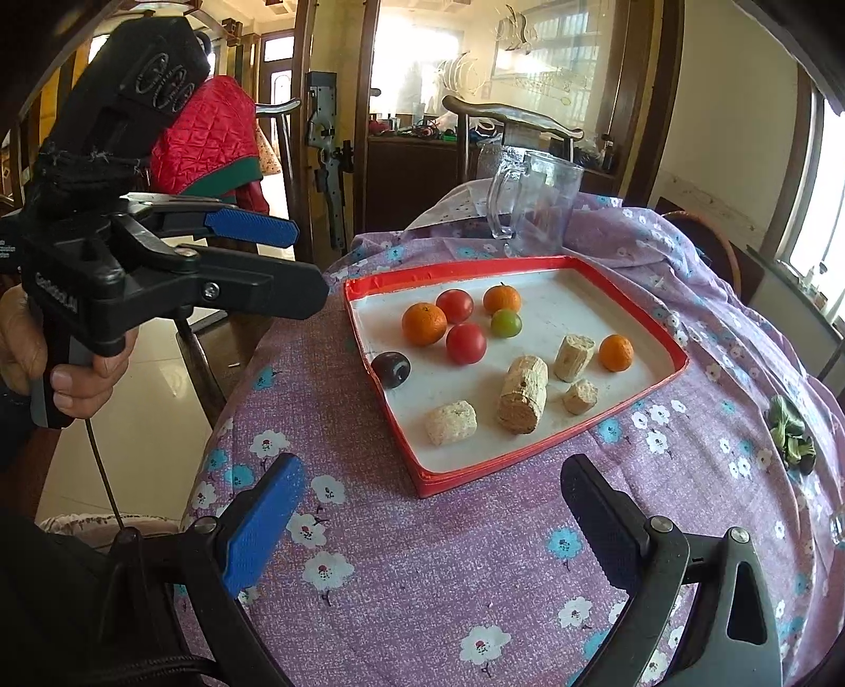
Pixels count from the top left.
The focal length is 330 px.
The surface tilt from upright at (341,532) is 90°.
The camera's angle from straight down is 49°.
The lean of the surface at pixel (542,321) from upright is 88°.
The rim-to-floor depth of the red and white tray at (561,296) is 0.03 m.
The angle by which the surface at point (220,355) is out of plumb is 90°.
